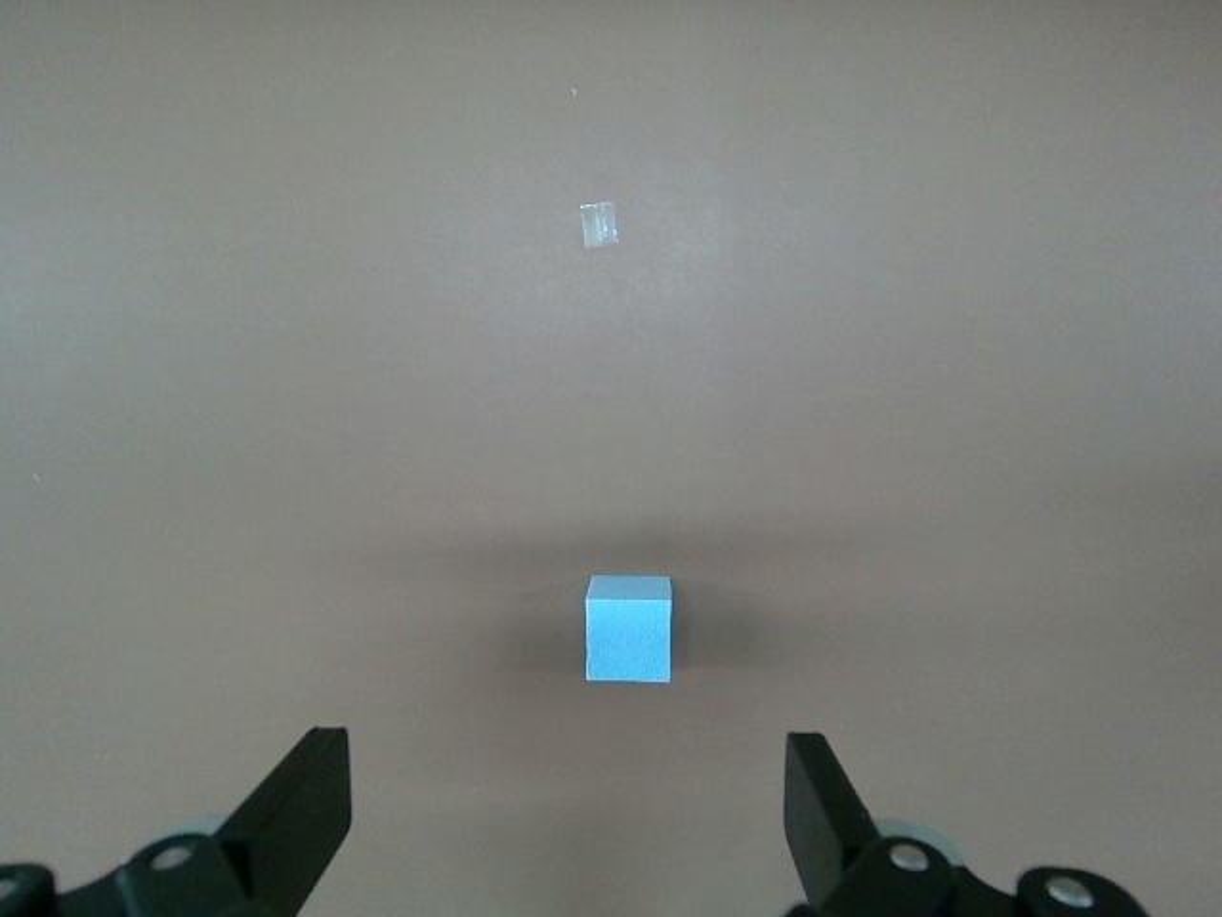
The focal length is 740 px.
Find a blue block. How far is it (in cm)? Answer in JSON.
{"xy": [625, 606], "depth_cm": 51.4}
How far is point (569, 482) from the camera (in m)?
0.566
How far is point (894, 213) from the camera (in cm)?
53.0
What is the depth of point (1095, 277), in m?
0.532
